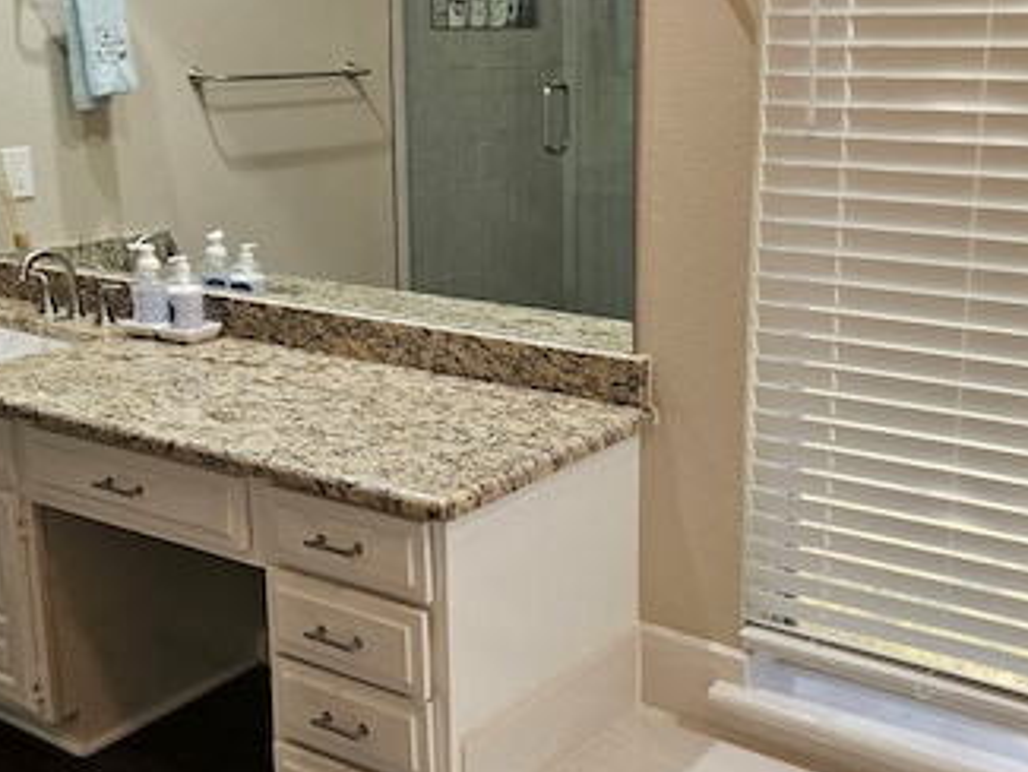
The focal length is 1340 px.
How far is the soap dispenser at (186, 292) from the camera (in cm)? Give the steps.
Endpoints: (181, 254), (189, 332)
Real size ≈ 16.5 cm
Size in pixels = √((189 - 181)² + (332 - 254)²) = 78 px
Distance from the camera = focal length · real size / size in pixels = 1340 · 16.5 / 78 = 283.5 cm
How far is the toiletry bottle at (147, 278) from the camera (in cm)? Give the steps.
Endpoints: (145, 241), (151, 326)
Real size ≈ 18.2 cm
Size in pixels = √((151 - 145)² + (326 - 241)²) = 85 px
Distance from the camera = focal length · real size / size in pixels = 1340 · 18.2 / 85 = 286.9 cm
